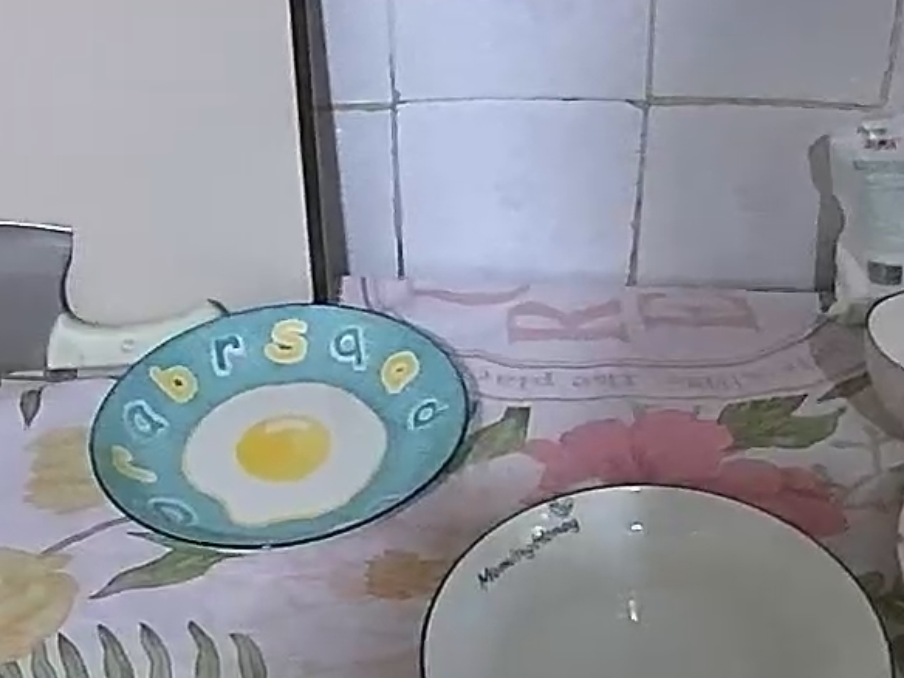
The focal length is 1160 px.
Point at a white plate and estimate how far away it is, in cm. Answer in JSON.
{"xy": [652, 672], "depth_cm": 49.5}
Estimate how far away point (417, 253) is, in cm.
71.7
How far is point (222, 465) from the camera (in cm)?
60.2
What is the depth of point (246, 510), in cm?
57.8
